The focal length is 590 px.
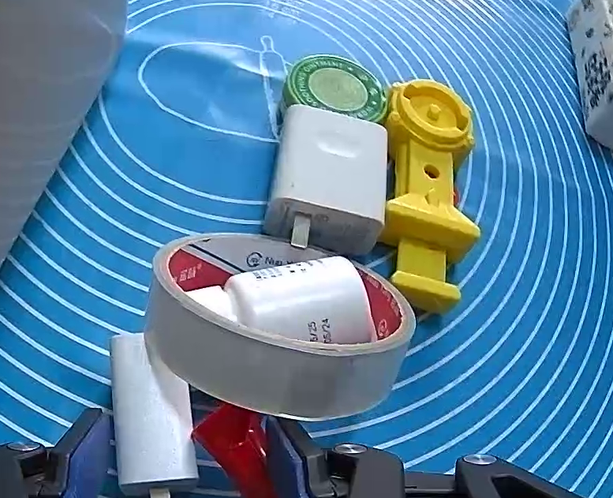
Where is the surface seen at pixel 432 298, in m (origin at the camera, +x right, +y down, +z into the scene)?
(0.049, 0.019, 0.226)

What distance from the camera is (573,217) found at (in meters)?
0.29

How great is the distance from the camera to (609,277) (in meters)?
0.27

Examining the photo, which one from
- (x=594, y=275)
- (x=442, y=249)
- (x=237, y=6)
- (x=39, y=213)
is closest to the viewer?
(x=39, y=213)

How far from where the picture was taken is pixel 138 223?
0.745 ft

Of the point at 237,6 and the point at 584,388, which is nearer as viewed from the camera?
the point at 584,388

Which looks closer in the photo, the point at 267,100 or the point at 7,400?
the point at 7,400

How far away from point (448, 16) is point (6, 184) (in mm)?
291

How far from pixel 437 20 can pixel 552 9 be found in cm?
12.5

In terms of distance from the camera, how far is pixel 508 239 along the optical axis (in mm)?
268

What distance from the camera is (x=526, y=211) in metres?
0.28

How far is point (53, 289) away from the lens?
0.20 m

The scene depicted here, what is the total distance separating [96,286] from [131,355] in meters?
0.05

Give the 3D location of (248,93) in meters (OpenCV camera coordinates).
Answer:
(-0.026, -0.075, 0.276)

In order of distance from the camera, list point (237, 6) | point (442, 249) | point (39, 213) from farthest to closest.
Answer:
point (237, 6) → point (442, 249) → point (39, 213)

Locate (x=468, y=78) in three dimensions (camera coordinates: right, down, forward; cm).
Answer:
(9.5, -9.7, 32.2)

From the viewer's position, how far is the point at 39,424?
7.03 inches

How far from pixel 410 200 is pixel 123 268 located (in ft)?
0.38

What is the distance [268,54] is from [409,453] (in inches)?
7.98

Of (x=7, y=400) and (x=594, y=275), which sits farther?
(x=594, y=275)

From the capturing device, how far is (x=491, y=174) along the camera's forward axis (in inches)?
11.27

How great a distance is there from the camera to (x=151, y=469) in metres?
0.15

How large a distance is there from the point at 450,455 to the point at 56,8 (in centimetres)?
20.6
